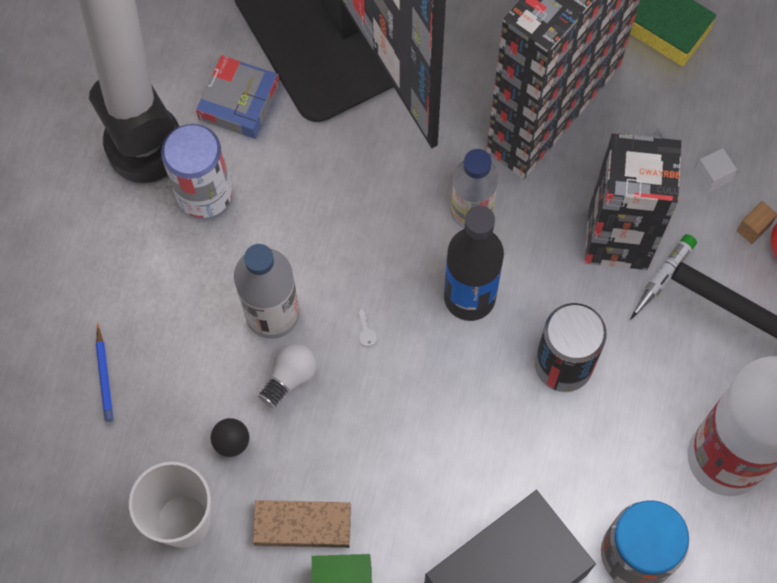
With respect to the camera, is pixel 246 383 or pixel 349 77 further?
pixel 349 77

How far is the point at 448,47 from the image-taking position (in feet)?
5.941

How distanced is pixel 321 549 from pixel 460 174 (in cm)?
43.6

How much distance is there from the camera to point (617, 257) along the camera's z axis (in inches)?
66.35

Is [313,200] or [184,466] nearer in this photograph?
[184,466]

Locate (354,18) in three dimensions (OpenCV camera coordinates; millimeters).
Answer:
(-37, -302, 1647)

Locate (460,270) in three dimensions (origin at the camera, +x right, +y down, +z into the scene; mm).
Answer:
(75, -22, 1560)

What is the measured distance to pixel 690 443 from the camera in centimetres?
163.2

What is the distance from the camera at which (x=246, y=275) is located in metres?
1.555

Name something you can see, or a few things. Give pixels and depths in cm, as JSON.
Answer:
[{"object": "ball", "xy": [230, 437], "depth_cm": 160.6}, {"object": "box", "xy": [552, 72], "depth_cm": 152.6}]

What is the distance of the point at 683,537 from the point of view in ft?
4.934

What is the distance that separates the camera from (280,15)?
1.816 metres

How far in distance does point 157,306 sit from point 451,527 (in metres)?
0.419

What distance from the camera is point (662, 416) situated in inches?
65.09

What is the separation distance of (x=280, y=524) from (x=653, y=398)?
438mm

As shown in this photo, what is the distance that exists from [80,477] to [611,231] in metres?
0.640

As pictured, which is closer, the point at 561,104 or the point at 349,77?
the point at 561,104

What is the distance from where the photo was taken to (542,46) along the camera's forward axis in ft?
4.790
